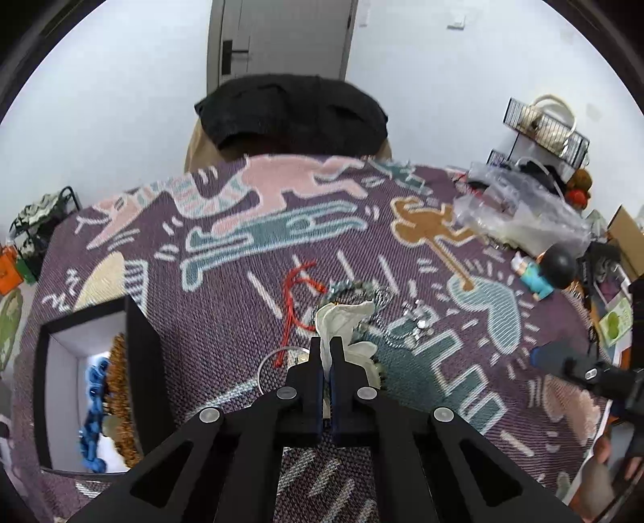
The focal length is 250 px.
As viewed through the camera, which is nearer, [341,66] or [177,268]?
[177,268]

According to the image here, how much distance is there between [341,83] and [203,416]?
0.73 metres

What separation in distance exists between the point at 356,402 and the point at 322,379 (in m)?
0.02

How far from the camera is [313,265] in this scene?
0.811 feet

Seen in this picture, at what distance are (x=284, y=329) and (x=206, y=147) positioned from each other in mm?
462

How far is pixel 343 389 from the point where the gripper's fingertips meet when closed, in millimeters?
51

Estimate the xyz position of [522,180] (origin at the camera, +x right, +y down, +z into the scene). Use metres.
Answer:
(0.369, -0.186, 0.324)

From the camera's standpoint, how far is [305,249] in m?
0.26

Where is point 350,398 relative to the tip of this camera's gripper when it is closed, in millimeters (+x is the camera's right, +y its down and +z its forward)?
(9, 5, -55)

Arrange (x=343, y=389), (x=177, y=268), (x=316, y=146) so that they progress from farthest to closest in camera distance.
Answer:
(x=316, y=146) → (x=177, y=268) → (x=343, y=389)

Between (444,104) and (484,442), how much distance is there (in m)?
1.16

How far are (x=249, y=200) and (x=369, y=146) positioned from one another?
0.37m

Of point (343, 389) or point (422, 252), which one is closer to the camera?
point (343, 389)

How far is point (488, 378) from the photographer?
179mm

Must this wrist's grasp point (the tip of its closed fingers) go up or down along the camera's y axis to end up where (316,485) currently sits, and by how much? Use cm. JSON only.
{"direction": "down", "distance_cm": 9.7}

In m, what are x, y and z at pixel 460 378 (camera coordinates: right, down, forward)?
(0.118, 0.085, 0.180)

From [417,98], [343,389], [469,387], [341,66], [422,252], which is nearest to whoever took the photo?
[343,389]

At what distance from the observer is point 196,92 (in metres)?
0.98

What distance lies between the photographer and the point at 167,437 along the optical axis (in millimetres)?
106

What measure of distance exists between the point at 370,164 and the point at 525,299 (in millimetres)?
343

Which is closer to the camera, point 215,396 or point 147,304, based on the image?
point 215,396

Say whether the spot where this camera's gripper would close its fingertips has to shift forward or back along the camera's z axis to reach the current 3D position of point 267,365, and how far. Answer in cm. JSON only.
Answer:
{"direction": "forward", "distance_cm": 4.3}

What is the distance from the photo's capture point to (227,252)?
0.24 meters

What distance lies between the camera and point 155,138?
1.05m

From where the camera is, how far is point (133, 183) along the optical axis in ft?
3.80

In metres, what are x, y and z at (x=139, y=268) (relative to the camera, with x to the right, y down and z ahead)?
(-0.200, -0.012, 0.214)

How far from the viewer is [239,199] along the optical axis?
31.6cm
